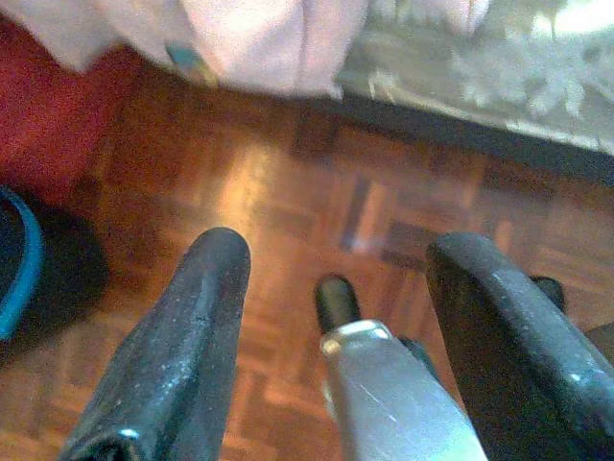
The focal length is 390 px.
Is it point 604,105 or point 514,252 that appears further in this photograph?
point 514,252

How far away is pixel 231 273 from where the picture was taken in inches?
3.28

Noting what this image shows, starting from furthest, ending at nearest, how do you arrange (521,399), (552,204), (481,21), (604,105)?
(552,204), (604,105), (481,21), (521,399)

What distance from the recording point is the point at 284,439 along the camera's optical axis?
0.667m

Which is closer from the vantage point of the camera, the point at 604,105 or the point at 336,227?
the point at 604,105

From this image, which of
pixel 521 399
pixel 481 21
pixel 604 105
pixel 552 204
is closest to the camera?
pixel 521 399

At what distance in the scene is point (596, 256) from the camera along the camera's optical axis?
25.84 inches

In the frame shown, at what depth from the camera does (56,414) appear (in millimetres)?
672

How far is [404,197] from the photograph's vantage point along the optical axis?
0.660 m

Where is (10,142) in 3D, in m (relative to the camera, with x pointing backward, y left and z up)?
(-0.466, 0.364, 0.107)

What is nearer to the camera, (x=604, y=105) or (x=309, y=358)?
(x=604, y=105)

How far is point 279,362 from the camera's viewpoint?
665 millimetres

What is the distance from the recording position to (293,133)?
656 millimetres

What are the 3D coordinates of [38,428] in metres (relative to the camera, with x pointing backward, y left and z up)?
(-0.672, 0.473, -0.347)

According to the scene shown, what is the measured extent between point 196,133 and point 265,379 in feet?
1.435

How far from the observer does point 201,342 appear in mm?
62

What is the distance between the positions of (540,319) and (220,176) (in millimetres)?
633

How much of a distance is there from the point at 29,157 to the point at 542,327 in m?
0.618

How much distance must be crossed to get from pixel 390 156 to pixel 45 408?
742 mm

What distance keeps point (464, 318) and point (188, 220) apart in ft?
2.057

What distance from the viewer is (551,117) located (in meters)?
0.386

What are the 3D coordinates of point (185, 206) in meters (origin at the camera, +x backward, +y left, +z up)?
(-0.659, 0.211, 0.041)

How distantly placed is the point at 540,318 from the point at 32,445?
87.7cm
